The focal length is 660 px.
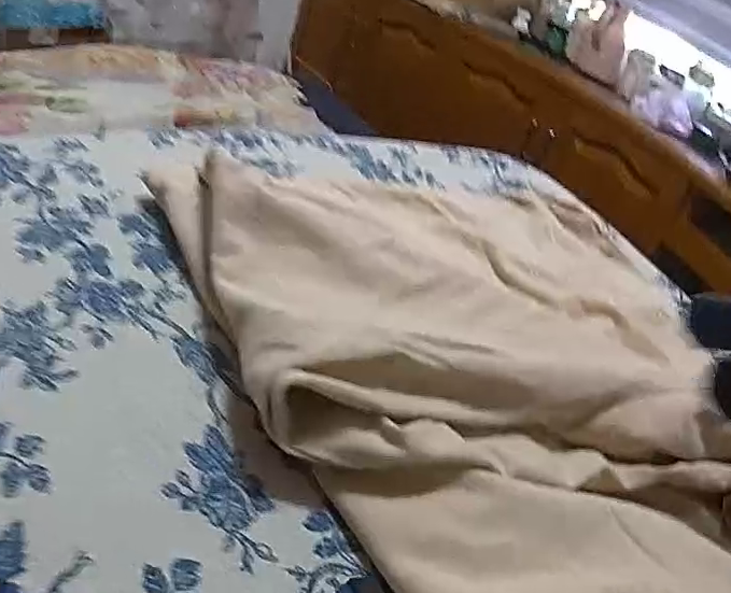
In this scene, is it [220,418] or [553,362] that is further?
[553,362]

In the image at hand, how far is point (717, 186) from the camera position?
124.4cm

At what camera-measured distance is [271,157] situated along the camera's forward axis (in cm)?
39.3

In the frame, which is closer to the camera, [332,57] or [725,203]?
[725,203]

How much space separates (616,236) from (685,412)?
0.29m

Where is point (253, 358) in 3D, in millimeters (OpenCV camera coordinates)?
(-36, 20, 210)

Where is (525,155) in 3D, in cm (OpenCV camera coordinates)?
(41.4, -35.8, 161.5)

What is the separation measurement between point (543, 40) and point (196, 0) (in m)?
1.08

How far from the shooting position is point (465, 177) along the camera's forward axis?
483 mm

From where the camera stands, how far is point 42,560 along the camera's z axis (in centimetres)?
14.6

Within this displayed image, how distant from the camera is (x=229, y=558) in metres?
0.17

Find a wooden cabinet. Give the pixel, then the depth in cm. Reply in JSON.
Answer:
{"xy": [509, 72], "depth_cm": 163.0}

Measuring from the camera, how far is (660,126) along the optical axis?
1439 mm

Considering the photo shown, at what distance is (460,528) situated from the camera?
0.19 metres

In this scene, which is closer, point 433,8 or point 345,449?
point 345,449

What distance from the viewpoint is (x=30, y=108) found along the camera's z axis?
1006 mm

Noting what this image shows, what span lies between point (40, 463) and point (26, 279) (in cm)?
9.2

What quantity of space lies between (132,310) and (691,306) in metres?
0.20

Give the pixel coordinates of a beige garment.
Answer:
(488, 373)
